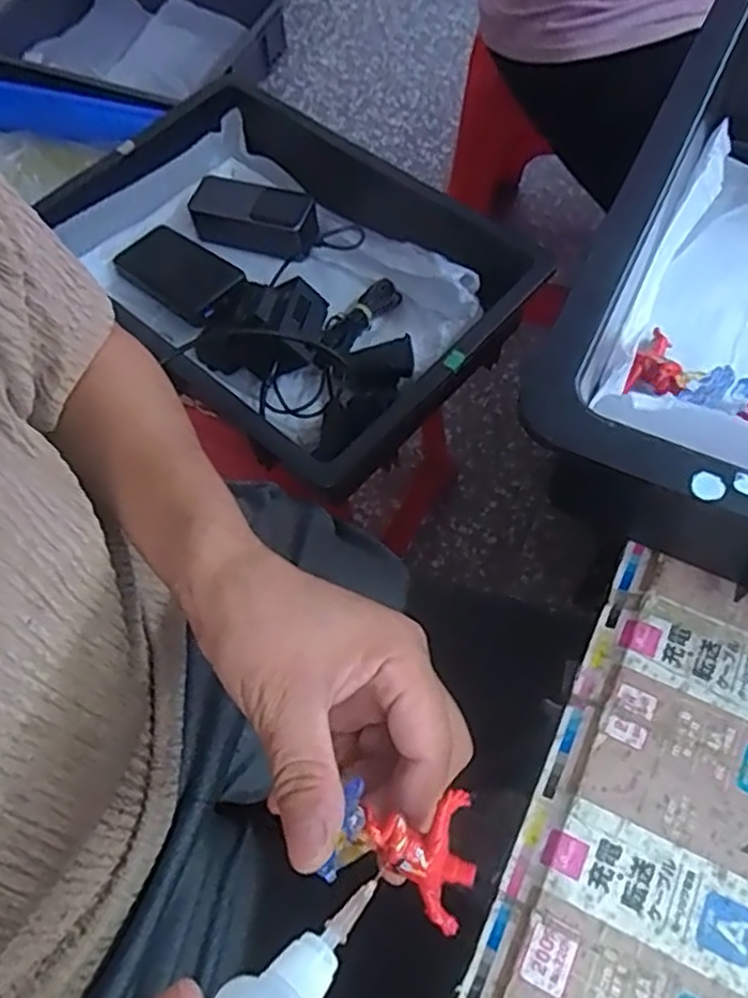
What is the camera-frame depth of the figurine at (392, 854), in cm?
25.3
